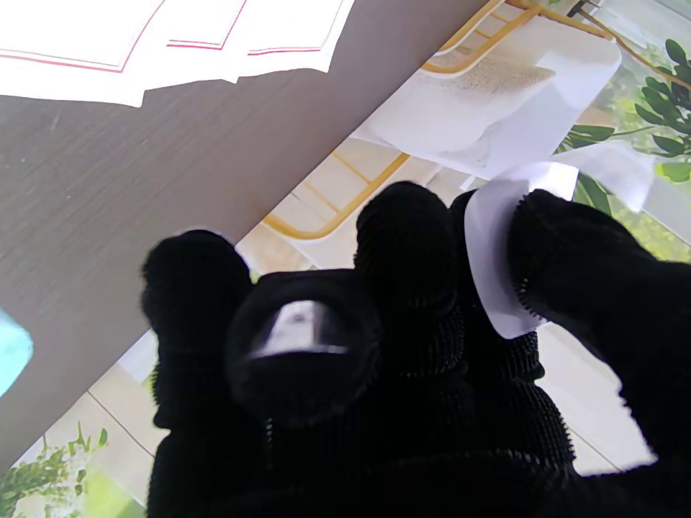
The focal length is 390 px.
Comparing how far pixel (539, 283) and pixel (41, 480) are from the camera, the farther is pixel (41, 480).
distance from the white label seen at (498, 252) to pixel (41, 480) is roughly 53 cm
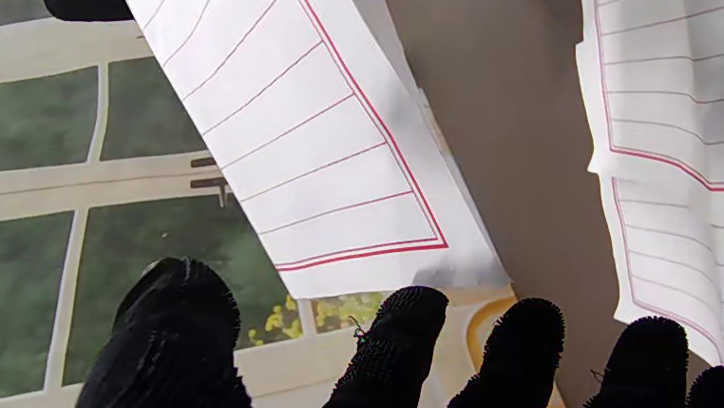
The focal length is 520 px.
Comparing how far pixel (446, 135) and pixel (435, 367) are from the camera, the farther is pixel (446, 135).
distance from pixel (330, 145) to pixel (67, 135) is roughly 59 cm
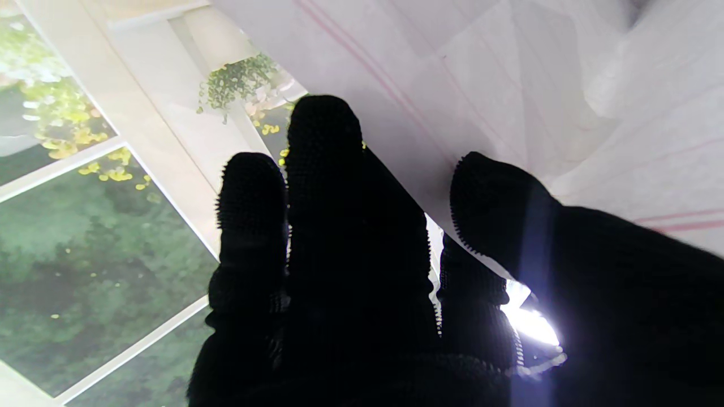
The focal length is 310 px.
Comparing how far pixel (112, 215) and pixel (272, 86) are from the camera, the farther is pixel (272, 86).
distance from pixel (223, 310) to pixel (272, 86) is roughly 40 cm
